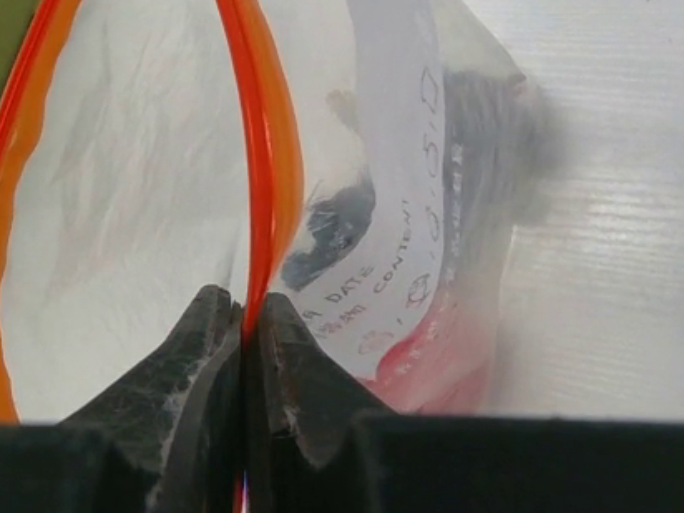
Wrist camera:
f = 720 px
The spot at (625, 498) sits 3 cm from the camera.
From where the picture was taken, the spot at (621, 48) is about 34 cm away.
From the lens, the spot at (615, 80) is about 34 cm away.
